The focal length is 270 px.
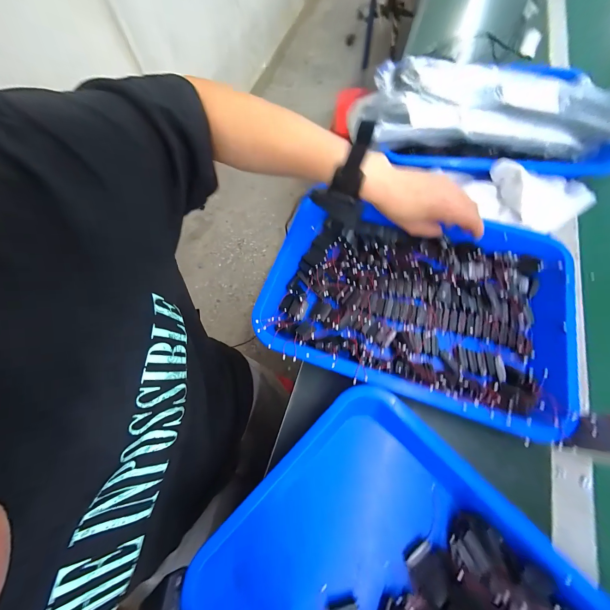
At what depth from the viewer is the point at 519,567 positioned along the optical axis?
0.242 m

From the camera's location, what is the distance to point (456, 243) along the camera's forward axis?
0.394 meters

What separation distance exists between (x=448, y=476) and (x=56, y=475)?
333 millimetres

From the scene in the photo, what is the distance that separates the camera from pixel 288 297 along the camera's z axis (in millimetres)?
372

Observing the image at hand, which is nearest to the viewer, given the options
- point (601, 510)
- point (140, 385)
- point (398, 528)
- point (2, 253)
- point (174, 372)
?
point (2, 253)

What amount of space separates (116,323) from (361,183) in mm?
270

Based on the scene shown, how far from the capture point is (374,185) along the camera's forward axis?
0.296 m

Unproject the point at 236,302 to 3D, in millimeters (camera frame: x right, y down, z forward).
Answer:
(-300, -13, 1164)

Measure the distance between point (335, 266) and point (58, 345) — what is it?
302 mm

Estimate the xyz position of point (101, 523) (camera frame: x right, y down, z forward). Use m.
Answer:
(-0.159, 0.170, 0.209)

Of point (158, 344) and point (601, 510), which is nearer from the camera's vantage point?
point (158, 344)

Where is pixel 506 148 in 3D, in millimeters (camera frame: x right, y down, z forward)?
(319, -247, 424)

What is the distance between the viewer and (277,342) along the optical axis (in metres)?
0.315

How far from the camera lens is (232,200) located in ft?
4.455

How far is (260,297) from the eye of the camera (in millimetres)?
337

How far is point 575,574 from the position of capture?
23.3 cm

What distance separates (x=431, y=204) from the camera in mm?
300

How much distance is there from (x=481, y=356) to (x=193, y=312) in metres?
0.370

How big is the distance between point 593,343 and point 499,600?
708 millimetres

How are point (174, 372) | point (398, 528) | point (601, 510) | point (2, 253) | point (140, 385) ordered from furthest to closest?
point (601, 510) → point (398, 528) → point (174, 372) → point (140, 385) → point (2, 253)

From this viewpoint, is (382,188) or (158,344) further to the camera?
(382,188)

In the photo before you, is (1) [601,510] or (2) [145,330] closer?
(2) [145,330]

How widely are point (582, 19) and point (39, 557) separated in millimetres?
2038
